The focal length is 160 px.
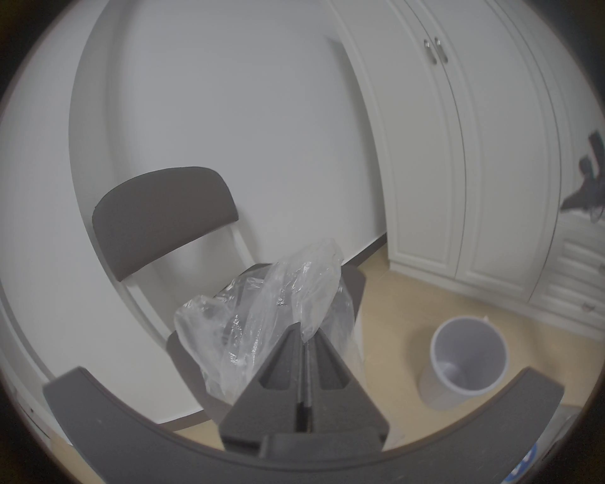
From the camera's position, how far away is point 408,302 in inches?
27.60

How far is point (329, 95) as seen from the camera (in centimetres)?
71.4

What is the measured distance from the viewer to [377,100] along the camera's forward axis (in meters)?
0.550

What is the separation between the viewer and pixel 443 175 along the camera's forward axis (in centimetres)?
49.6

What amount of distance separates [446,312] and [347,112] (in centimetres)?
120.4

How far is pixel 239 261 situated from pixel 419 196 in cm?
83.9

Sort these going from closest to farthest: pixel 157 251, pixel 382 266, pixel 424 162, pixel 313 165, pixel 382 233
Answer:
pixel 157 251 → pixel 424 162 → pixel 313 165 → pixel 382 266 → pixel 382 233

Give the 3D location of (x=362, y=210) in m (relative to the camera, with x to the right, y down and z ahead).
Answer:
(0.397, -0.208, 1.020)

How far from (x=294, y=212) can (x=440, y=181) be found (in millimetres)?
657

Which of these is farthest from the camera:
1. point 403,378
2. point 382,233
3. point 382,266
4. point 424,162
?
point 382,233

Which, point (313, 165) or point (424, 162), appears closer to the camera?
point (424, 162)

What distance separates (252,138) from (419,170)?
0.718 meters

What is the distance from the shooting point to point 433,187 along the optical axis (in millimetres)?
553

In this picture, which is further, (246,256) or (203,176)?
(246,256)

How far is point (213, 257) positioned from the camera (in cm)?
58.1

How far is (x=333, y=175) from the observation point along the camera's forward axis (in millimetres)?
833

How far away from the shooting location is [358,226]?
1025 mm

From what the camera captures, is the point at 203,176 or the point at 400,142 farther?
the point at 400,142

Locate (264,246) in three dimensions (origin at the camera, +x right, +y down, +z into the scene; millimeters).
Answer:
(-167, 18, 702)

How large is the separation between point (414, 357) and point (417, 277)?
48.6cm

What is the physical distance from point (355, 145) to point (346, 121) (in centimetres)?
15.6

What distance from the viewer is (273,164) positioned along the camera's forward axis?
2.146 ft

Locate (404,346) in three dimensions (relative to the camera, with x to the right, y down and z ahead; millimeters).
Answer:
(407, 417, 514)
